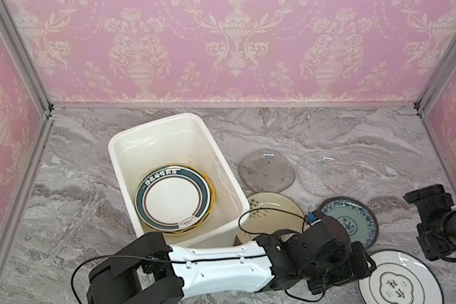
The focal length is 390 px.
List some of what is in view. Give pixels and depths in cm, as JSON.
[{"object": "white plate green red rim", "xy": [172, 198], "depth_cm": 98.3}, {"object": "clear glass plate", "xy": [263, 170], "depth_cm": 108.2}, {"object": "white plastic bin", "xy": [180, 186], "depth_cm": 99.8}, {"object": "small blue patterned plate", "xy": [363, 224], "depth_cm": 97.4}]
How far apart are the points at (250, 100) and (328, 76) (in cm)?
25.0
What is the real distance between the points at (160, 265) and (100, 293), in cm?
8.0
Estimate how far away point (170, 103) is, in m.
1.274
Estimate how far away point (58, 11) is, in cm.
102.5
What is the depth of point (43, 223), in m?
0.981
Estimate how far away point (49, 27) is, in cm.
105.9
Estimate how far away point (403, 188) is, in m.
1.051
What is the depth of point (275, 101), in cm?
127.6
